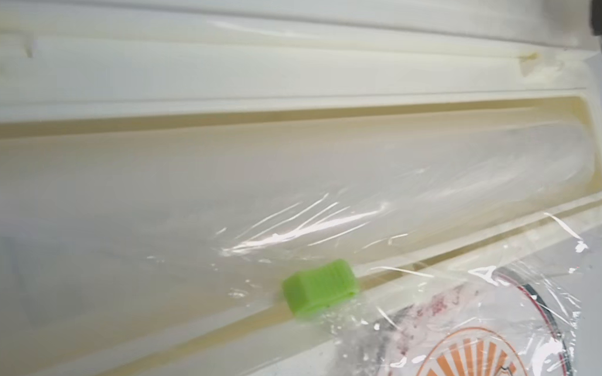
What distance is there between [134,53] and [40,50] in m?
0.022

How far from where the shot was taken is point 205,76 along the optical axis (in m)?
0.127

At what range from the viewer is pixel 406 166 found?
184 mm

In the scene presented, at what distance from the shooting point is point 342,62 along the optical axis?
0.468 ft

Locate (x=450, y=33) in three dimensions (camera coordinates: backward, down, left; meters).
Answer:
(-0.151, -0.056, -0.058)

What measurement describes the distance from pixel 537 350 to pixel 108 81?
0.316 meters

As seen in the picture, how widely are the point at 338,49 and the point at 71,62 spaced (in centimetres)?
7.9

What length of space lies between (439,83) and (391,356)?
145 mm

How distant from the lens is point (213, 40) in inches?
4.94

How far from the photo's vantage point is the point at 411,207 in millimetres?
202

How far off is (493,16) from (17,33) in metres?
0.159

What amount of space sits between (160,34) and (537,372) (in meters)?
0.315

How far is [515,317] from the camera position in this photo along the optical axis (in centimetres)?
26.9

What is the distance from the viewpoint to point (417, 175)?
19.0cm

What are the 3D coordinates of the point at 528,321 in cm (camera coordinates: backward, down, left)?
(-27.4, 9.6, -17.5)

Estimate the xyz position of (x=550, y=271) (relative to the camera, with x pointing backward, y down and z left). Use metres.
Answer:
(-0.300, 0.065, -0.209)

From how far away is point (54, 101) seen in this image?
0.117m

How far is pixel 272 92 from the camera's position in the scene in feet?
0.443
